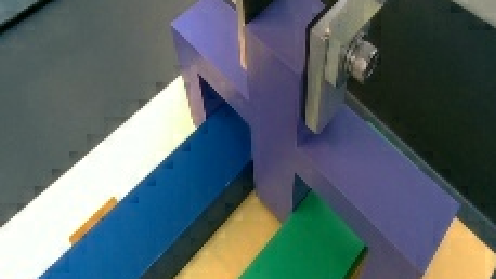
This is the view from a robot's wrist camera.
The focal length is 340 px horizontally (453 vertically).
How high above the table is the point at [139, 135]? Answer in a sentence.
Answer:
Relative to the table, the height of the point at [139, 135] is 2.1 inches.
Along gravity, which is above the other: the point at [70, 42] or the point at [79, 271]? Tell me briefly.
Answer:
The one that's higher is the point at [79, 271].
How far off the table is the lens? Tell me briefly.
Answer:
The lens's height over the table is 9.9 inches.
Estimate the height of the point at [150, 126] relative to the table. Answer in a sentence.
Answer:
Relative to the table, the height of the point at [150, 126] is 2.1 inches.
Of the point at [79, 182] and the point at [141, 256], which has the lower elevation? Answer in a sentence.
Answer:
Of the point at [79, 182] and the point at [141, 256], the point at [79, 182] is lower.
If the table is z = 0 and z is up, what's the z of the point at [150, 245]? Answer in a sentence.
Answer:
Measured up from the table, the point at [150, 245] is at 3.2 inches.
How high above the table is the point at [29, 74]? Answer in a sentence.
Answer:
Relative to the table, the height of the point at [29, 74] is 0.0 inches.
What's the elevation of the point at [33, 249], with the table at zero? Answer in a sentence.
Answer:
Measured up from the table, the point at [33, 249] is at 2.1 inches.
